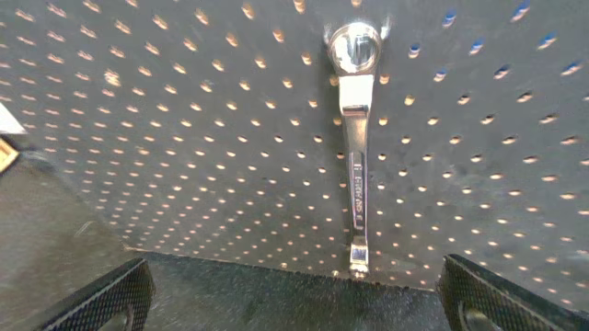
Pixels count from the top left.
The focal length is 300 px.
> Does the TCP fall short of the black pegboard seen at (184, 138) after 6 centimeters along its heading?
yes
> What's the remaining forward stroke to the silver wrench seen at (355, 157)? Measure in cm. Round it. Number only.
9
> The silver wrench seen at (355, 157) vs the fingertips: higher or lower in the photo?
higher
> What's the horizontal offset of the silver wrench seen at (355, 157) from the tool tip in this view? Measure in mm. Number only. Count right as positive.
+33
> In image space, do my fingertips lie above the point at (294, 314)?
yes
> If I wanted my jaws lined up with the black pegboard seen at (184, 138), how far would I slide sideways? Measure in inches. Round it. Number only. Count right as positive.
-3
